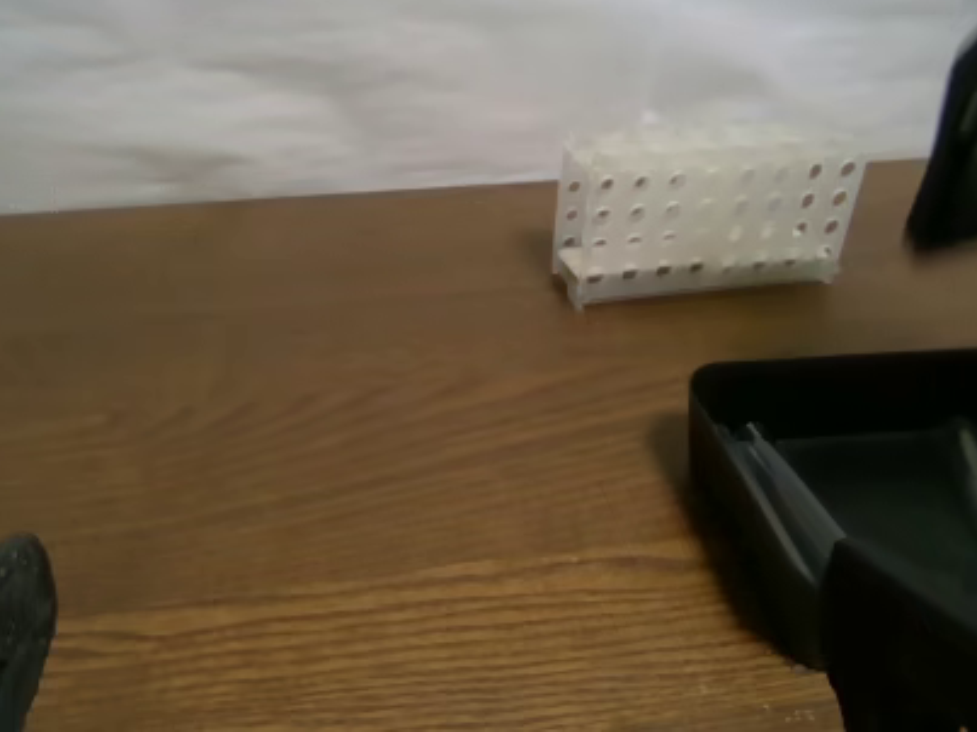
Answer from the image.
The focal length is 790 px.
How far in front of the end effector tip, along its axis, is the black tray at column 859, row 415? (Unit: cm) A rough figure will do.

25 cm

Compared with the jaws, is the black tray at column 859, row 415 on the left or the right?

right

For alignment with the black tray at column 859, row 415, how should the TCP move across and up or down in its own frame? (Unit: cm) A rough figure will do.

19 cm right and 14 cm down

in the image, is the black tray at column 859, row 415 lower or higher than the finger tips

higher

